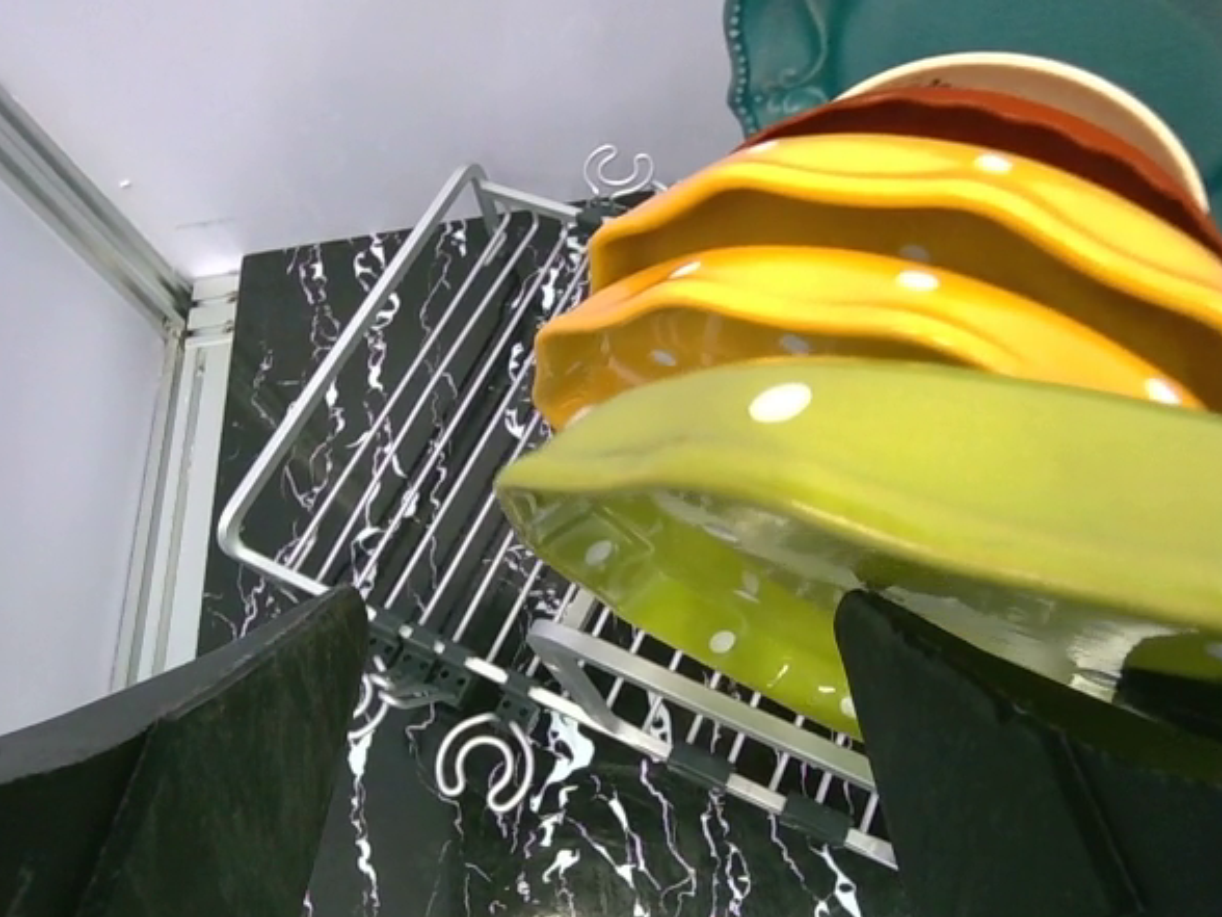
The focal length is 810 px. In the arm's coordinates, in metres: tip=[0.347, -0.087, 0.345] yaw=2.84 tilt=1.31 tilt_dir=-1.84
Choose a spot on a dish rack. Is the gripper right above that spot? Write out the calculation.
Dish rack: pixel (485, 635)
Spot straight below the gripper: (675, 800)
Gap right in the image ~ -0.115 m
Gap up in the image ~ 0.096 m
Image right, in the arm's axes = (cos(yaw), sin(yaw)) = (cos(2.84), sin(2.84)) = (-0.955, 0.297)
Image up, in the arm's axes = (-sin(yaw), cos(yaw)) = (-0.297, -0.955)
Move = gap right * image right + gap up * image up = -0.115 * (-0.955, 0.297) + 0.096 * (-0.297, -0.955) = (0.081, -0.126) m
Goal = tip + move = (0.347, -0.087) + (0.081, -0.126) = (0.428, -0.213) m
Length of the move = sqrt(0.081**2 + (-0.126)**2) = 0.150 m
Lined up (within 0.02 m)? 0.150 >= 0.02, so no
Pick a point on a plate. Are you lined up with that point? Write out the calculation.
Plate: pixel (722, 306)
Spot straight below the gripper: (675, 800)
Gap right in the image ~ 0.024 m
Gap up in the image ~ 0.052 m
Image right, in the arm's axes = (cos(yaw), sin(yaw)) = (cos(2.84), sin(2.84)) = (-0.955, 0.297)
Image up, in the arm's axes = (-sin(yaw), cos(yaw)) = (-0.297, -0.955)
Move = gap right * image right + gap up * image up = 0.024 * (-0.955, 0.297) + 0.052 * (-0.297, -0.955) = (-0.038, -0.043) m
Goal = tip + move = (0.347, -0.087) + (-0.038, -0.043) = (0.309, -0.130) m
Length of the move = sqrt((-0.038)**2 + (-0.043)**2) = 0.057 m
Lined up (within 0.02 m)? 0.057 >= 0.02, so no
